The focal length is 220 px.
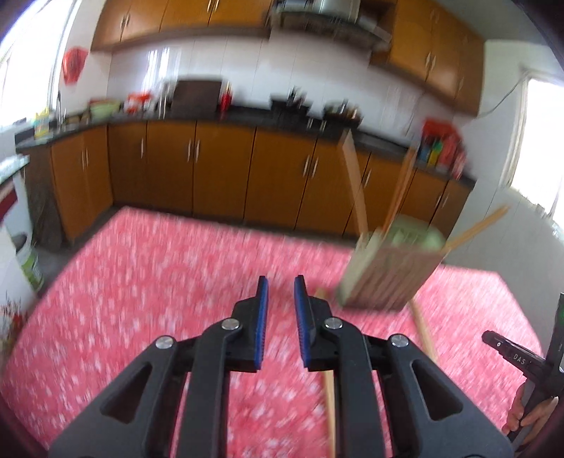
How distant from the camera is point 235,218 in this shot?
5.052 feet

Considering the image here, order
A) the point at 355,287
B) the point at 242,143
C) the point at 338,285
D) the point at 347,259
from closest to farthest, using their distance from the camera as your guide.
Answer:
1. the point at 355,287
2. the point at 338,285
3. the point at 347,259
4. the point at 242,143

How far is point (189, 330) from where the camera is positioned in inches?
9.37

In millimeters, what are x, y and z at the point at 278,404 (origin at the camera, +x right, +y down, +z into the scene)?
(-3, 191, 181)

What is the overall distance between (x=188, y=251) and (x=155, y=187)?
1308 millimetres

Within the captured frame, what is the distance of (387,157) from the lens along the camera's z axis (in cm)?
129.9

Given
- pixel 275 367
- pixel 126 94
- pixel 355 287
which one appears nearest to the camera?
pixel 275 367

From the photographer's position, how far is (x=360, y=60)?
4.458ft

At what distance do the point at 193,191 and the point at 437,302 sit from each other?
4.827ft

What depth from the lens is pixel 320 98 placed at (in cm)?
156.9

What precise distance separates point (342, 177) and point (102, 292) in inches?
55.37

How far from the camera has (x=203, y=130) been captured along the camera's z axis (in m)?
1.182

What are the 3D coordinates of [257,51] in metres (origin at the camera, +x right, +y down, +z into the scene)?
(-0.197, -1.479, 1.330)

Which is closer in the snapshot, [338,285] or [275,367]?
[275,367]

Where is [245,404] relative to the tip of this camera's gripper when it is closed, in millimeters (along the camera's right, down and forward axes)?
(-38, 152, 44)

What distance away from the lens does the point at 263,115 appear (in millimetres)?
1479

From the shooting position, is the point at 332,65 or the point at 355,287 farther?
the point at 332,65

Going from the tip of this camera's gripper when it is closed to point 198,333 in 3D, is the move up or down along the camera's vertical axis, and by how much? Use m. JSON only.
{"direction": "down", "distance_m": 0.096}

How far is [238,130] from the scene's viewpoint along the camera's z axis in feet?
3.938

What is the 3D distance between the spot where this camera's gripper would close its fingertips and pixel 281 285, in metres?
0.218

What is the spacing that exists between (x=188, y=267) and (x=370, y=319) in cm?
30.7

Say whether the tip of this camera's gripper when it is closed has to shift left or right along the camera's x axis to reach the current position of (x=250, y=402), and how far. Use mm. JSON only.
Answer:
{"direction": "left", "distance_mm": 33}

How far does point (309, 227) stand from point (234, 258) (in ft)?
4.133

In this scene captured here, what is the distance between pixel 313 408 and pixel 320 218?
4.689 feet

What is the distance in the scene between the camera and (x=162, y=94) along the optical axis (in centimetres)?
137.1

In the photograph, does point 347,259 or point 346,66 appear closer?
point 347,259

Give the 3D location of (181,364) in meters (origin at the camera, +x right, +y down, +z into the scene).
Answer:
(-0.036, 0.048, 0.060)
